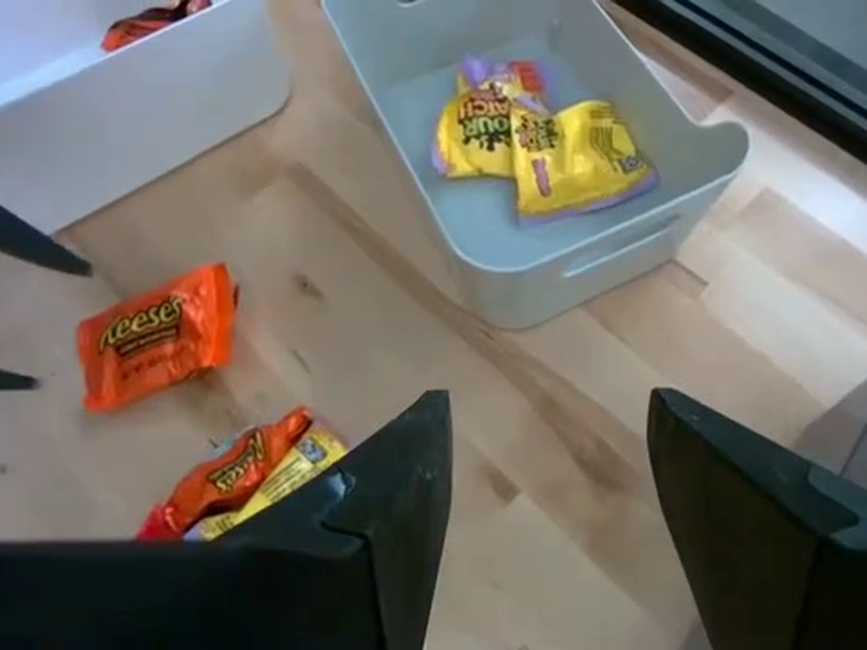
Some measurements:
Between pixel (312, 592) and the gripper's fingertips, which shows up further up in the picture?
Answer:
The gripper's fingertips
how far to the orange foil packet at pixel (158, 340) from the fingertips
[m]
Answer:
About 0.248 m
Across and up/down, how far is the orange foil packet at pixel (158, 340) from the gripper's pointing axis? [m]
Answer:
Left 0.179 m, then down 0.051 m
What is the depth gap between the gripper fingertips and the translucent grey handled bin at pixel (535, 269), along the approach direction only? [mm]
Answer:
About 126 mm
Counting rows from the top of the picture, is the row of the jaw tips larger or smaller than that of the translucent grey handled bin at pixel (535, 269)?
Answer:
Larger
